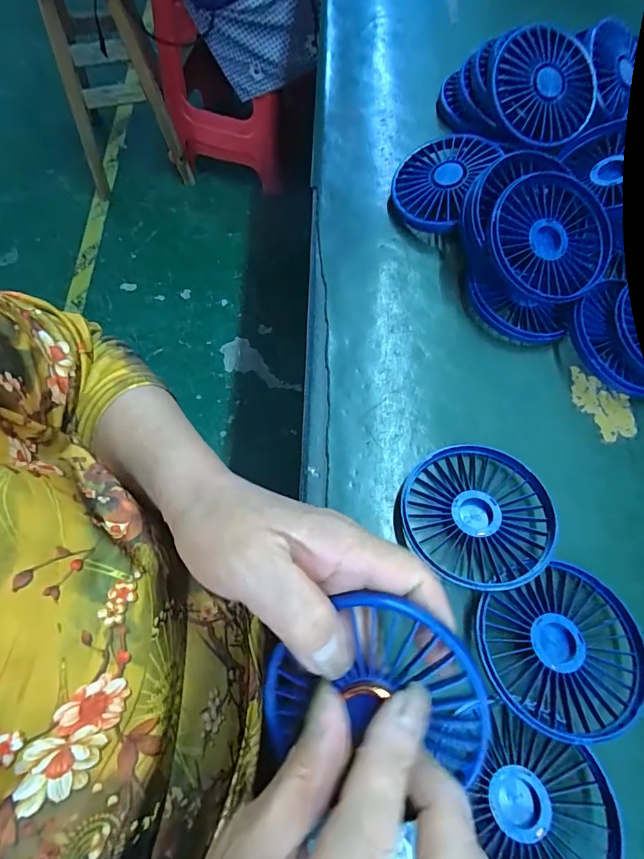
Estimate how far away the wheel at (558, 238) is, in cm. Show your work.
Edges: (551, 171), (551, 303)
Actual size ≈ 9.1 cm
Size in pixels = 303 - 171 = 132 px
Focal length ≈ 430 px
Depth = focal length × actual size / size in pixels = 430 × 9.1 / 132 = 29.6 cm
